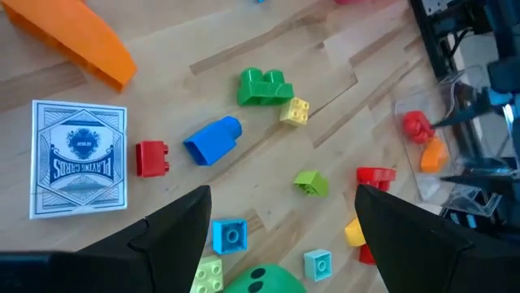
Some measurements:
With scissors working down from the picture's top, which of the card @ column 78, row 155 or the blue brick @ column 230, row 229 do they reach first?

the card

If a claw at its widest opening fit the card @ column 78, row 155 with no room to spare, could it pick up the blue brick @ column 230, row 229?

yes

Assuming x increases rightward, does the card @ column 78, row 155 have a smaller x-coordinate than the image's centre pixel?

yes

If a report wrongly lists one of the card @ column 78, row 155 or the blue brick @ column 230, row 229 as the larger, which one does it list?

the blue brick

If some code reports x(the blue brick @ column 230, row 229) < x(the card @ column 78, row 155) for this photo, which way across the image, right or left, does its x-axis run?

left

